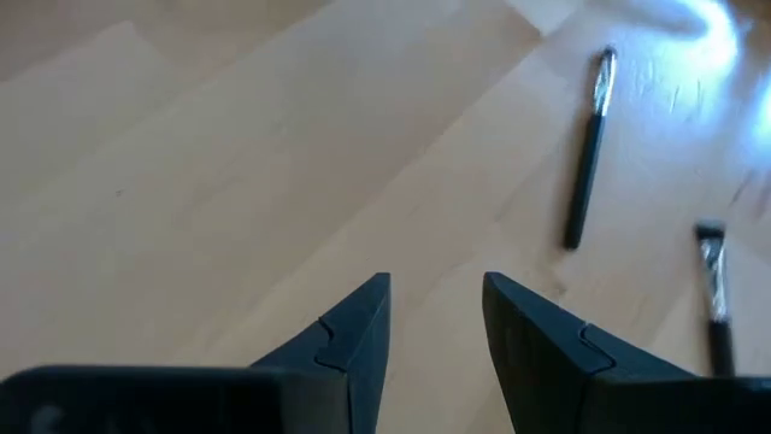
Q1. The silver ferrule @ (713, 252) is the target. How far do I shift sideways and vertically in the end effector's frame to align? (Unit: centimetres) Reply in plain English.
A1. In the gripper frame, pointing the fingers straight at the silver ferrule @ (713, 252) calls for a shift of 17.3 centimetres to the right and 3.6 centimetres down.

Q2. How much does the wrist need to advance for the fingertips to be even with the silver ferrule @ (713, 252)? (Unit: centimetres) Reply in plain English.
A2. The remaining forward travel before the fingers are even with the silver ferrule @ (713, 252) is 10.3 centimetres.

